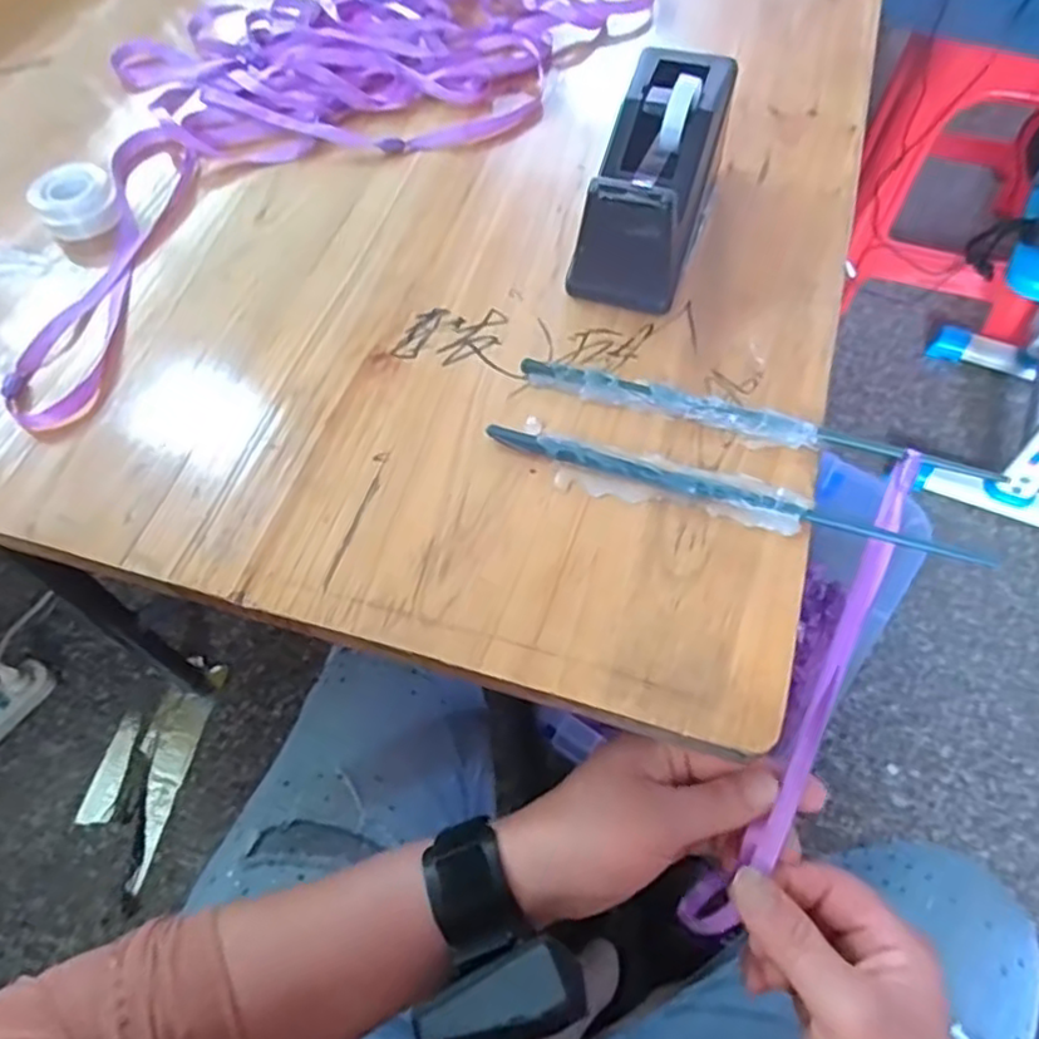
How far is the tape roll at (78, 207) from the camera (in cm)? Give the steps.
Endpoints: (26, 201), (116, 201)
Real size ~ 5.7 cm
Apparent size = 116 - 26 = 90 px
Focal length ~ 750 px
Depth = focal length * real size / apparent size = 750 * 5.7 / 90 = 47.5 cm
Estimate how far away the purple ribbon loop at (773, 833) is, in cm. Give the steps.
Endpoints: (919, 457), (690, 931)
Real size ~ 24.4 cm
Apparent size = sqrt((919 - 690)**2 + (931 - 457)**2) = 526 px
Depth = focal length * real size / apparent size = 750 * 24.4 / 526 = 34.8 cm
